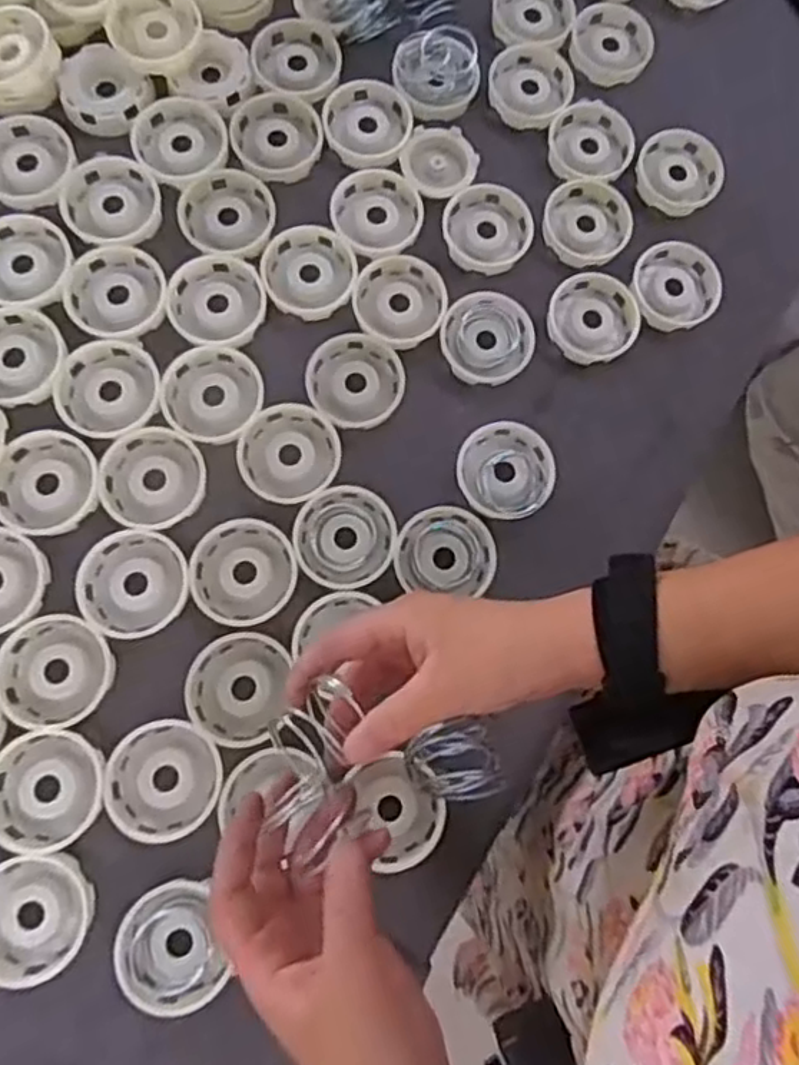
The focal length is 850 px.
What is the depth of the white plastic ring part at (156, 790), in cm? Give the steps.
Endpoints: (163, 720), (163, 845)
Physical size ≈ 7.1 cm
Size in the image = 845 − 720 = 125 px
Distance = focal length × physical size ÷ size in the image = 850 × 7.1 ÷ 125 = 48.3 cm
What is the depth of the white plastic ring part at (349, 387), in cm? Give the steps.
Endpoints: (304, 381), (406, 381)
Physical size ≈ 6.6 cm
Size in the image = 406 − 304 = 102 px
Distance = focal length × physical size ÷ size in the image = 850 × 6.6 ÷ 102 = 55.0 cm
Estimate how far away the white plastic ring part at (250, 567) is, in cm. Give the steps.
Endpoints: (243, 518), (243, 628)
Physical size ≈ 6.7 cm
Size in the image = 628 − 518 = 110 px
Distance = focal length × physical size ÷ size in the image = 850 × 6.7 ÷ 110 = 51.8 cm
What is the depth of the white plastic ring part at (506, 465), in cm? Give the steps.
Endpoints: (455, 471), (557, 471)
Physical size ≈ 6.5 cm
Size in the image = 557 − 455 = 102 px
Distance = focal length × physical size ÷ size in the image = 850 × 6.5 ÷ 102 = 54.2 cm
